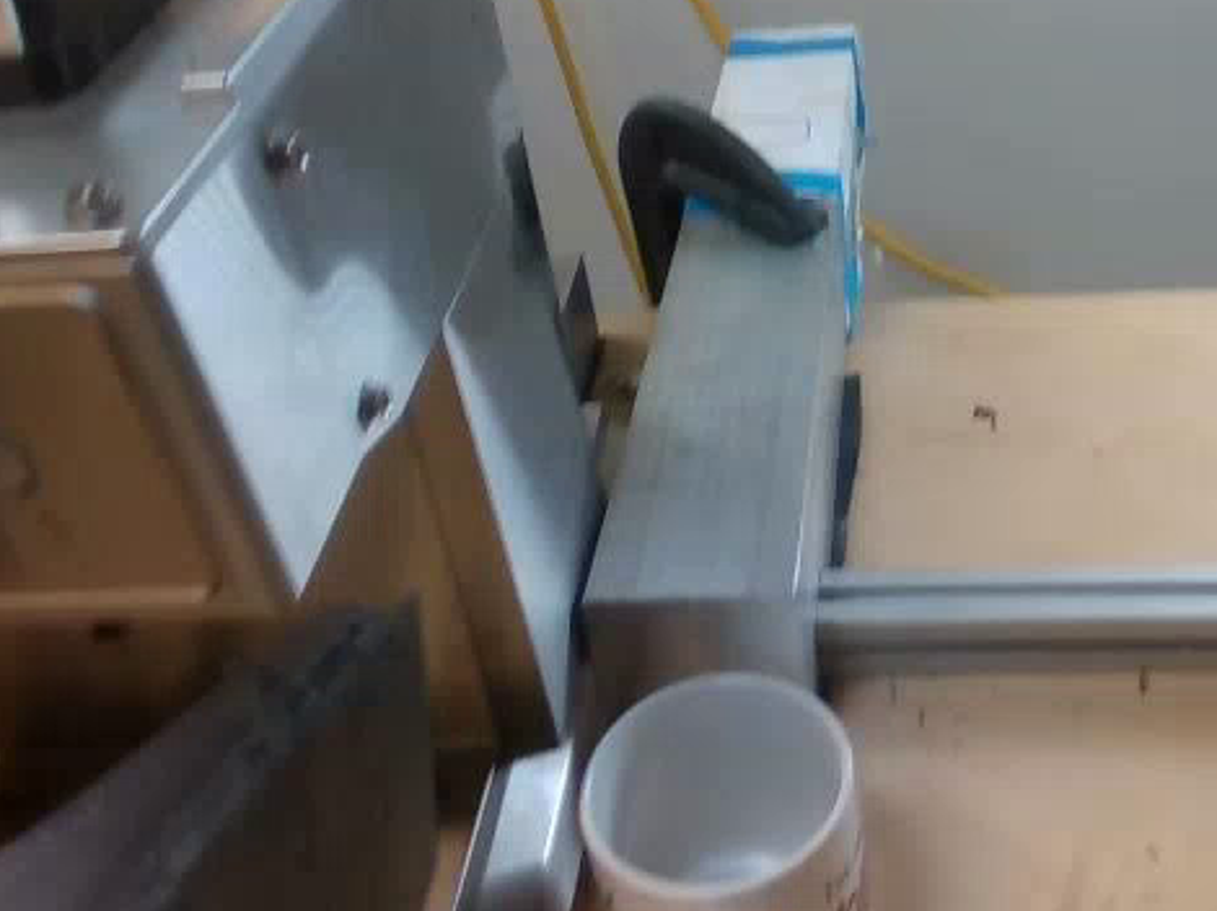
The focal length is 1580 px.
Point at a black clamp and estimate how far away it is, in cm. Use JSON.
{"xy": [713, 164], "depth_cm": 75.7}
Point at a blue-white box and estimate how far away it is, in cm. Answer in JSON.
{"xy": [801, 112], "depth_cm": 84.7}
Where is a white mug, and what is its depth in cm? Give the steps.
Location: (721, 790)
Opposite edges: (581, 793), (858, 793)
Apparent size = 858 - 581 = 277 px
Physical size: about 8.1 cm
Depth = focal length * physical size / apparent size = 1580 * 8.1 / 277 = 46.2 cm
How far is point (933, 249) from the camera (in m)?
1.284
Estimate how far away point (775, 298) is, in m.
0.700
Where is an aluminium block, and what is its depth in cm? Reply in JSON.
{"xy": [723, 423], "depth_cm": 62.8}
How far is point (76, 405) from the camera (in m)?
0.311
